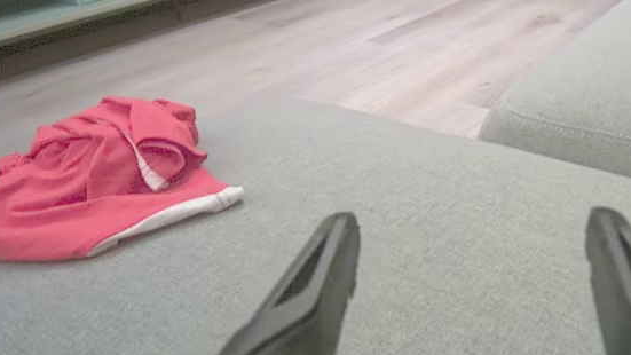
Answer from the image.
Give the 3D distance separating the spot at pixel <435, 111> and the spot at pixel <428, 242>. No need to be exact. 113 cm
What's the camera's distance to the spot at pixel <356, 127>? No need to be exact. 57 cm
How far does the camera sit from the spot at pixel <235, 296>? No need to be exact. 36 cm
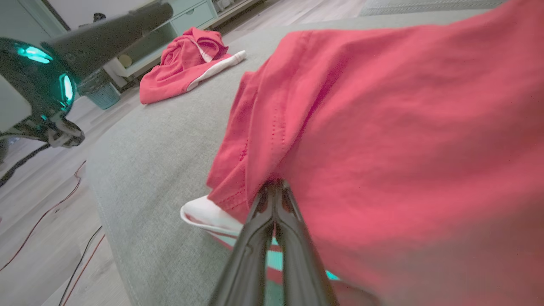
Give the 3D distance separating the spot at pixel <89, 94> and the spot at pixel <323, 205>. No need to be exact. 232 cm
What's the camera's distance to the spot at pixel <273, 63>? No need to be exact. 12 cm
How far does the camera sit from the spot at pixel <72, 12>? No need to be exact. 153 cm
